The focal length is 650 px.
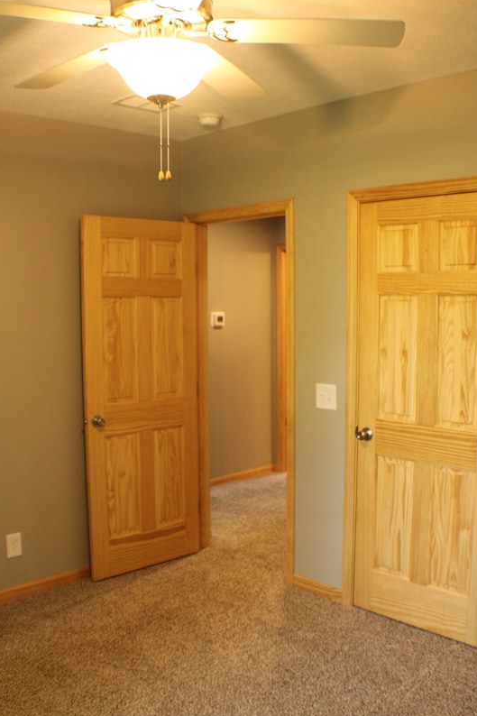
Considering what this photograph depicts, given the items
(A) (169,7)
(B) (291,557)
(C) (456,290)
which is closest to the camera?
(A) (169,7)

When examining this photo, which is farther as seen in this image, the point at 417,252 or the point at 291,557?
the point at 291,557

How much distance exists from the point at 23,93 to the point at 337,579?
110 inches

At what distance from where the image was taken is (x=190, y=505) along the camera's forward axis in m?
3.95

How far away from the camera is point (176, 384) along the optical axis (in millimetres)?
3859

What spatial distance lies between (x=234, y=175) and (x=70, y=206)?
0.92 m

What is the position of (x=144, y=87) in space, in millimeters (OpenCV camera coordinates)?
(-248, -715, 1763)

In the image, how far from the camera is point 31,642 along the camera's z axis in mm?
2954

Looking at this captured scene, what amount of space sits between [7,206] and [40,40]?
1.13 metres

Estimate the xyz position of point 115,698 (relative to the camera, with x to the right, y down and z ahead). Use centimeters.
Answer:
(-48, 134, 253)

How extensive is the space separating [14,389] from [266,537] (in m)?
1.89

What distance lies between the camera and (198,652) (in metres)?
2.87

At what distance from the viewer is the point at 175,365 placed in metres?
3.85

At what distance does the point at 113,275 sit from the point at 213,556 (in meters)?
1.78

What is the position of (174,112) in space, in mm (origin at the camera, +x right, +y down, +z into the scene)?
(-319, -1223, 3309)

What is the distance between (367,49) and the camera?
248 centimetres

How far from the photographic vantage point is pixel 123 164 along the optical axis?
12.4 ft

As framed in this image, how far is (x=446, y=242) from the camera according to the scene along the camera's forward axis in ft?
9.48

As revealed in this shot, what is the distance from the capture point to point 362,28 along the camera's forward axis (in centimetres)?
161

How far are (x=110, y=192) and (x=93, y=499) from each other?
1718 mm

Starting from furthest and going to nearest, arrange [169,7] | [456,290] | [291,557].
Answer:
[291,557] > [456,290] > [169,7]

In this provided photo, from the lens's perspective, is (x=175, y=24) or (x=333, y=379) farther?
(x=333, y=379)

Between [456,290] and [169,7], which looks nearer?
[169,7]
